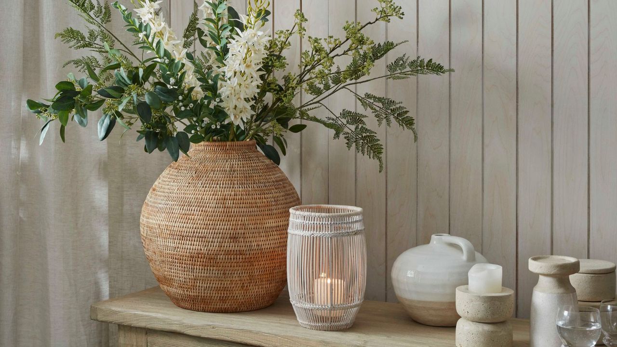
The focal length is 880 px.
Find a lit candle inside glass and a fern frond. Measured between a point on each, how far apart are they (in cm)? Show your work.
Lit candle inside glass: pixel (328, 294), depth ≈ 187.1 cm
Fern frond: pixel (352, 133), depth ≈ 207.8 cm
Gap in the image plane ≈ 35.7 cm
Depth gap = 207.8 - 187.1 = 20.7 cm
Straight-line distance = √(gap in the image plane² + depth gap²) = √(35.7² + 20.7²) = 41.3 cm
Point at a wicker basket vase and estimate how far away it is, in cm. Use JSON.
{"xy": [220, 228], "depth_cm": 196.5}
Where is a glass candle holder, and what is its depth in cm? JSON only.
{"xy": [326, 265], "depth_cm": 187.0}
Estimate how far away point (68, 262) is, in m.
2.212
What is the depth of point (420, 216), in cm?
217.3
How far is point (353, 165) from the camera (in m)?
2.251
